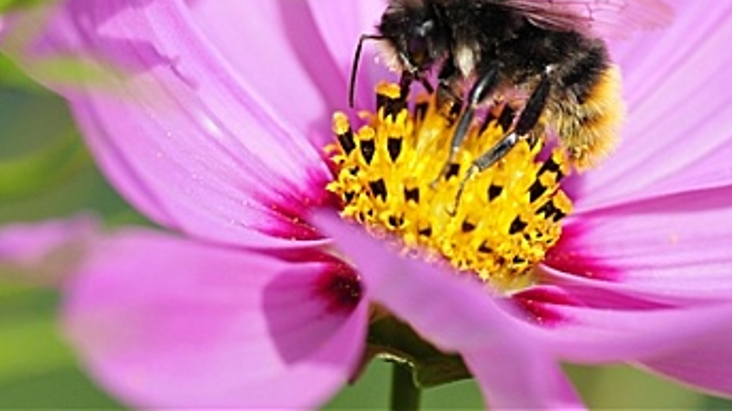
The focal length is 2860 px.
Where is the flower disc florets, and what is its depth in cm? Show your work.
Location: (454, 194)
Endpoints: (335, 137), (558, 237)
Size in pixels = √((558 - 335)² + (237 - 137)²) = 244 px
Physical size ≈ 1.3 cm
Depth = focal length · physical size / size in pixels = 2860 · 1.3 / 244 = 15.2 cm
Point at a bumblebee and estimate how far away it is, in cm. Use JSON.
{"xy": [516, 39], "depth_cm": 15.7}
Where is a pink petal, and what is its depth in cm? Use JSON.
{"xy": [160, 37], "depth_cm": 13.9}
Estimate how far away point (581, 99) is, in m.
0.16
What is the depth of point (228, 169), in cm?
14.6
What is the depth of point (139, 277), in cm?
10.7
